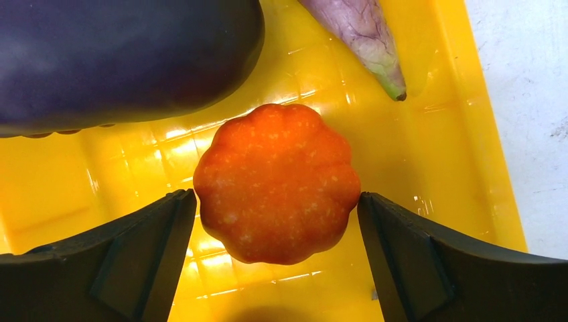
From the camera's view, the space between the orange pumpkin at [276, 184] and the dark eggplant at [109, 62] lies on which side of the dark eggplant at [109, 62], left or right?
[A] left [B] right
[B]
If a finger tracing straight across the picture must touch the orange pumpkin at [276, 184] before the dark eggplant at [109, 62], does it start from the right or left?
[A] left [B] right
[B]
